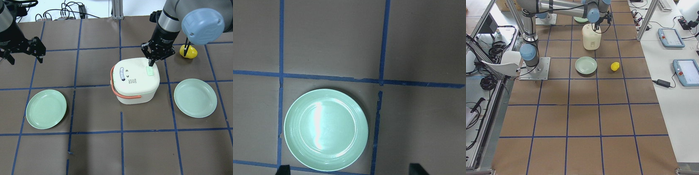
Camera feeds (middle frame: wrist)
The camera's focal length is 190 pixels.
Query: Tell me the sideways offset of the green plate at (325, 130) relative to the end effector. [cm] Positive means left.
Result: +3.1
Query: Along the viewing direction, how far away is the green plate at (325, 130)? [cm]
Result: 48.2
